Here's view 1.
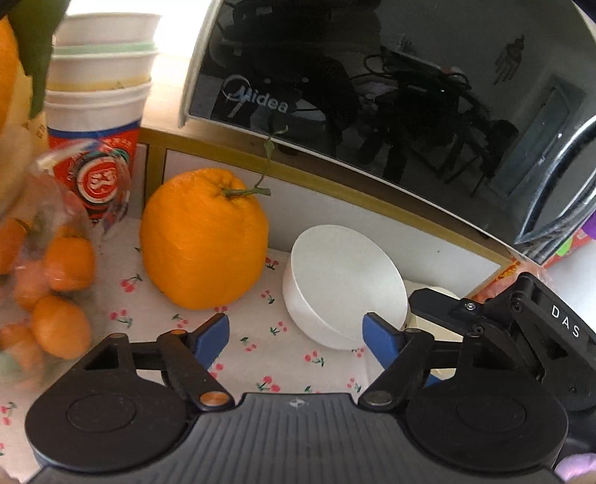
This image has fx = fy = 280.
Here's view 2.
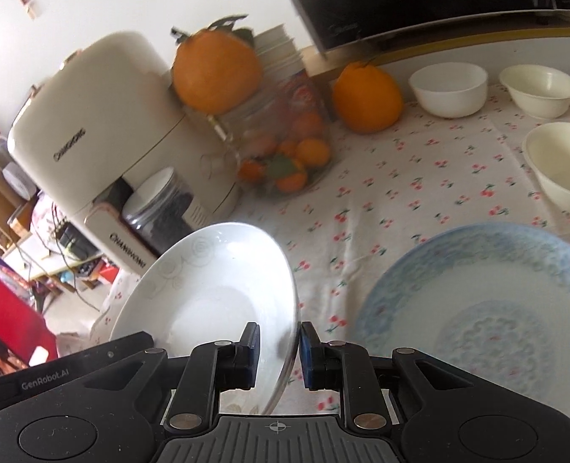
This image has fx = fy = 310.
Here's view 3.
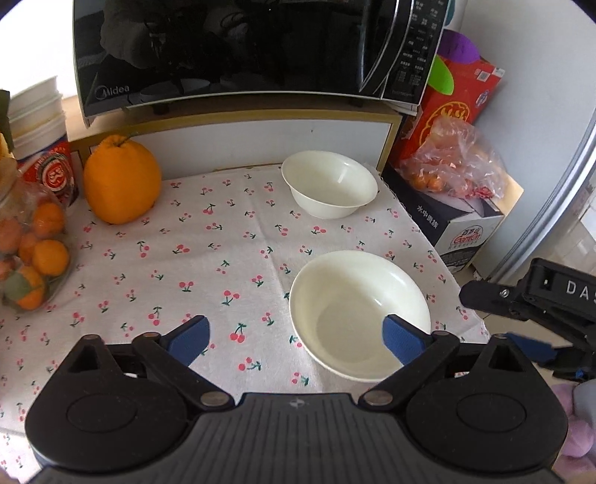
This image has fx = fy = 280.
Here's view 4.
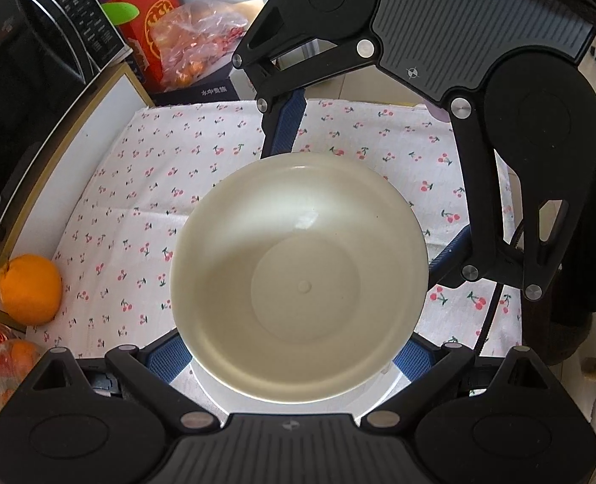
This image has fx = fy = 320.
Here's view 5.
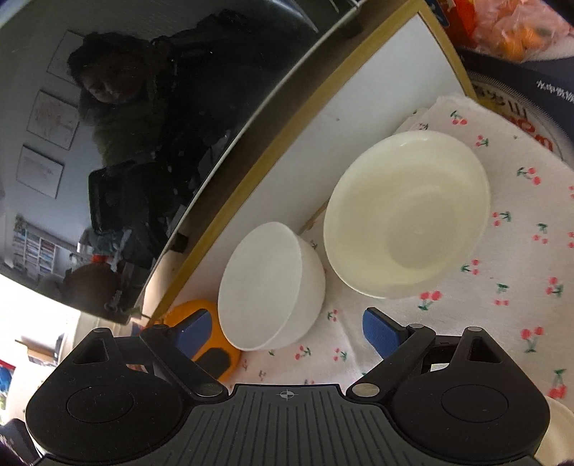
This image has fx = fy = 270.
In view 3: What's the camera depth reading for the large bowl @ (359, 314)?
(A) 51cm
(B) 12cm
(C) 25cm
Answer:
(C)
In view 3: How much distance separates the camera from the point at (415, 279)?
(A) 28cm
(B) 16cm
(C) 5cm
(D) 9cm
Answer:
(A)
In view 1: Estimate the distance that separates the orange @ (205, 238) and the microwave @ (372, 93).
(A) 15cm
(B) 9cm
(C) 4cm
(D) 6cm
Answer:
(A)
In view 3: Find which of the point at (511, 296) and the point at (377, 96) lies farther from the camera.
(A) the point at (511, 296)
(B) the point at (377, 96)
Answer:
(B)
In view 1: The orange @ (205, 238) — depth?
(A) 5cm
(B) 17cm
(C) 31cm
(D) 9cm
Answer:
(B)
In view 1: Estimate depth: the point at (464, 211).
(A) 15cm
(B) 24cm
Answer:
(B)
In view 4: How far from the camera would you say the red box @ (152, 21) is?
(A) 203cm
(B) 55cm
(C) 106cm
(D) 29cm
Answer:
(B)
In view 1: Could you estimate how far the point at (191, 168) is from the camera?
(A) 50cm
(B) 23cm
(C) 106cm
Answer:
(B)
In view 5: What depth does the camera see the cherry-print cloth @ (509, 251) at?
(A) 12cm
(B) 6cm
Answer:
(A)
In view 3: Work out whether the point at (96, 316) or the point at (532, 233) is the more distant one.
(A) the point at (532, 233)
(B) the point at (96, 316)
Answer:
(A)
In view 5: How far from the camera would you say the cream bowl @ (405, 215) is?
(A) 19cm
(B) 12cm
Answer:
(A)
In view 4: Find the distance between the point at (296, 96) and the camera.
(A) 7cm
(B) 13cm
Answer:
(B)
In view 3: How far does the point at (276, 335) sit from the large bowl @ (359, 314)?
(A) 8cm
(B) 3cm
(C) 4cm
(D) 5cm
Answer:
(A)
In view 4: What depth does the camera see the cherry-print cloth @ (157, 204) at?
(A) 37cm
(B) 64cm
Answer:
(A)
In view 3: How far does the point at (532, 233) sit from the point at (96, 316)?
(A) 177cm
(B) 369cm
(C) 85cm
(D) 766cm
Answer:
(C)
